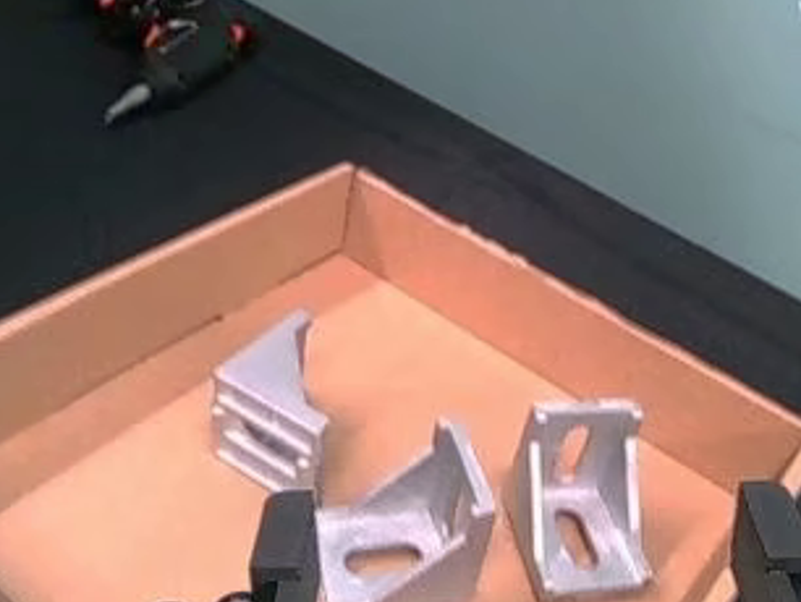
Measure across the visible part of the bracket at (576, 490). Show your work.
Actual size ≈ 5.4 cm
Opposite edges: (571, 404), (584, 598)
Size in pixels = √((584 − 571)² + (598 − 404)²) = 194 px
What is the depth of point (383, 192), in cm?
39.6
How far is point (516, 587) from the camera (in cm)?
29.7
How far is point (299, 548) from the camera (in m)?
0.147
